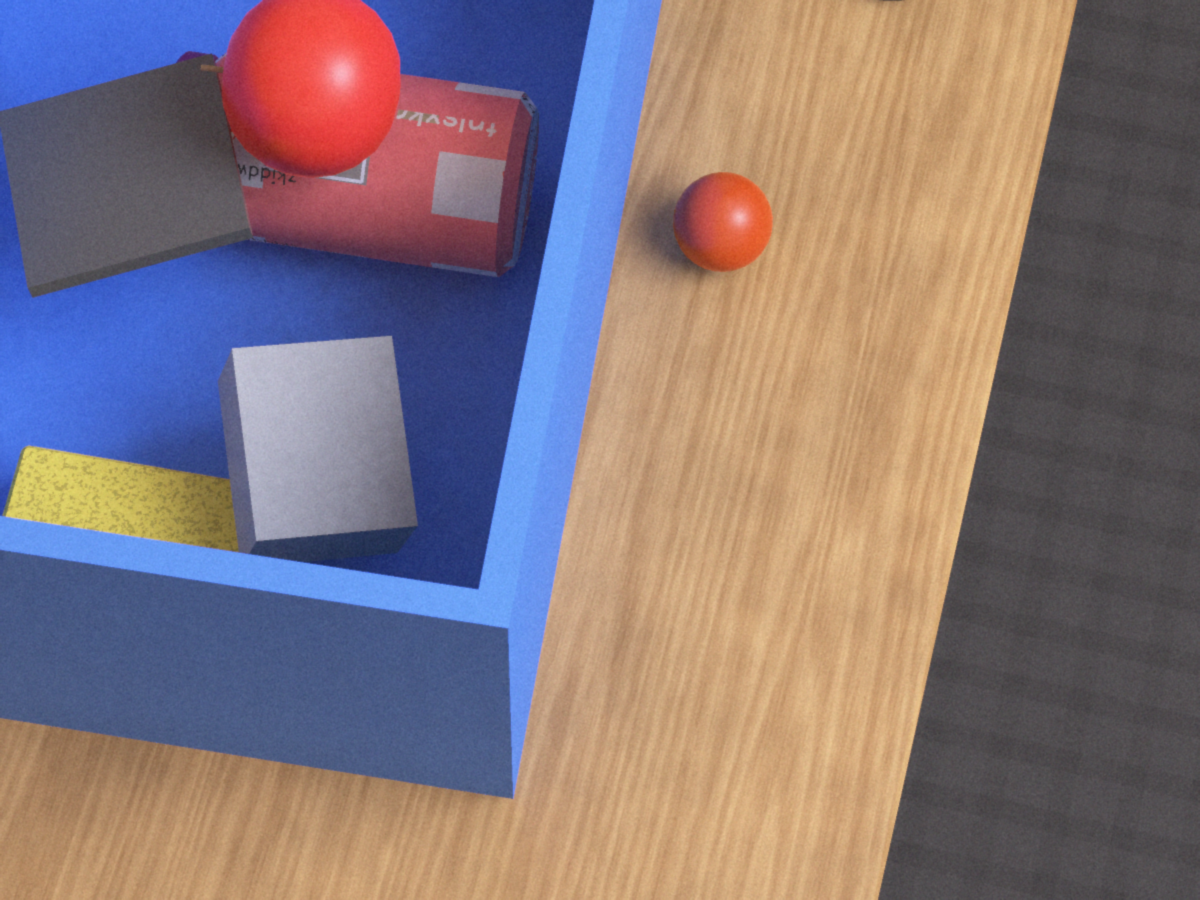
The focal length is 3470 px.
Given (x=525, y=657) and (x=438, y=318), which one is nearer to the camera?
(x=525, y=657)

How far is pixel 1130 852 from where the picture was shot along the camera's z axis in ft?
7.62

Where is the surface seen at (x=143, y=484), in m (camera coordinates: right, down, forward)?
(-0.185, 0.014, 1.407)

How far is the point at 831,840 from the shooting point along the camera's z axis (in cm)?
138.4

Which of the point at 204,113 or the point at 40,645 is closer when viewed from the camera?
the point at 40,645

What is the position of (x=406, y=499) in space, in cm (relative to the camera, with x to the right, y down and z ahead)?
(-7.6, 1.9, 136.5)

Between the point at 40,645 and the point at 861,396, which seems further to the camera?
the point at 861,396

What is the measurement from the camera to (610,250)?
4.837 feet

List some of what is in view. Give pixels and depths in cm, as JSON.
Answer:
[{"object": "block", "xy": [317, 450], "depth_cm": 136.1}, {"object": "tile", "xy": [123, 176], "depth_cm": 141.7}]

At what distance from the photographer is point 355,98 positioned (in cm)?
137.0

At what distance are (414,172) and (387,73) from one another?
62mm

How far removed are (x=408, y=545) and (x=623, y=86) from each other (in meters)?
0.21

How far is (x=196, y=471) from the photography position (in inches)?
57.13

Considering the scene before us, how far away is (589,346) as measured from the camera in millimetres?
1435

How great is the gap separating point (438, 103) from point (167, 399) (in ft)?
0.56

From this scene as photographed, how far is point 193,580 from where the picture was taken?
1.25 meters

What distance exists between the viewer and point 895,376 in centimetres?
147.9

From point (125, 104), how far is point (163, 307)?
97 millimetres
